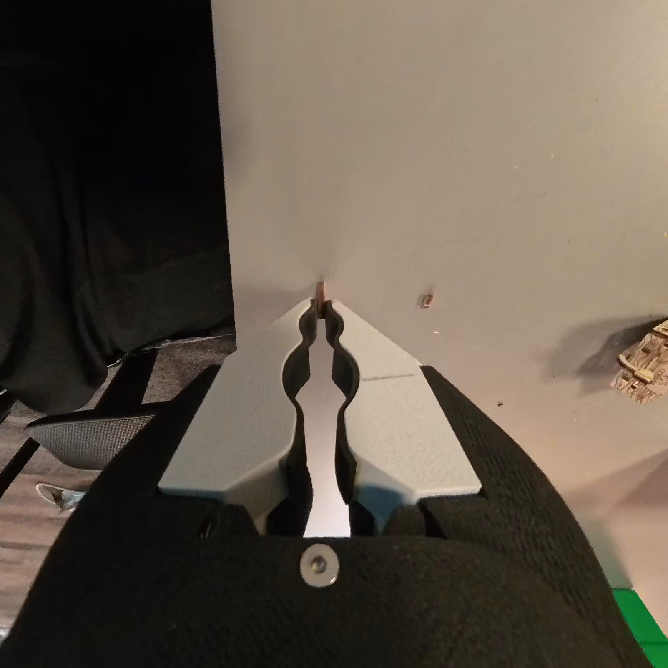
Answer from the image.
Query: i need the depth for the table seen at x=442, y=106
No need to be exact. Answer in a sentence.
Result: Along the camera's viewing axis, the table seen at x=442, y=106 is 0.11 m out.
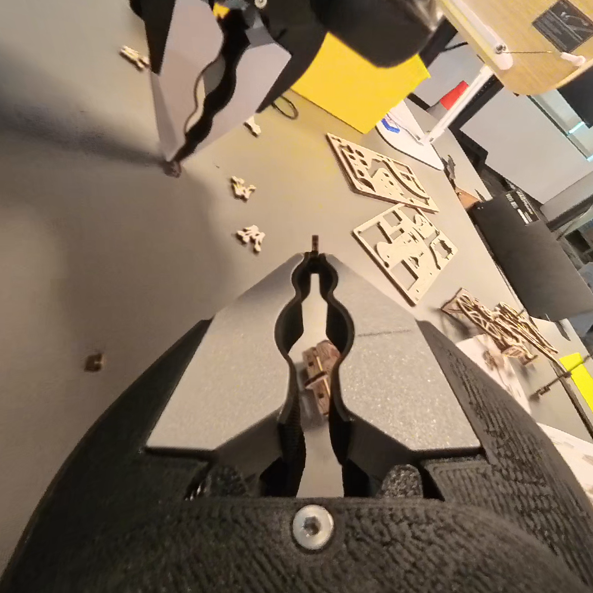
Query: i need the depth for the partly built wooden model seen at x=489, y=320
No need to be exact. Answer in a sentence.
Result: Along the camera's viewing axis, the partly built wooden model seen at x=489, y=320 is 0.33 m out.
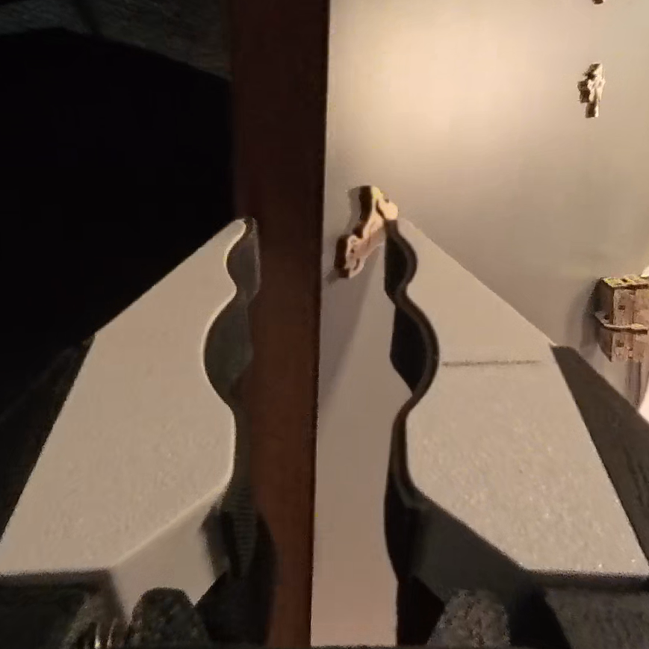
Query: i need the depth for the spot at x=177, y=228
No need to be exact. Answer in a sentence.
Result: Along the camera's viewing axis, the spot at x=177, y=228 is 0.21 m out.
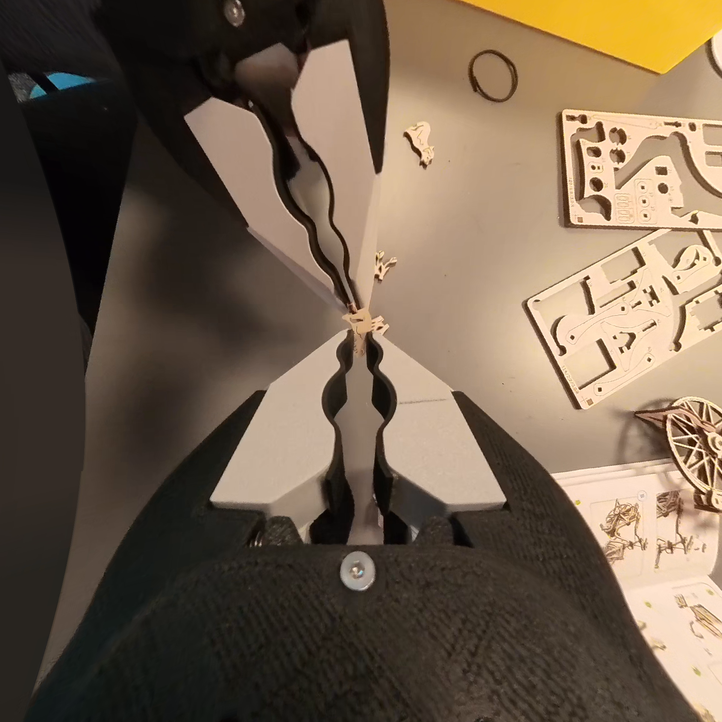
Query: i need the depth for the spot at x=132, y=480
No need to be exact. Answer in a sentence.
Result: Along the camera's viewing axis, the spot at x=132, y=480 is 0.19 m out.
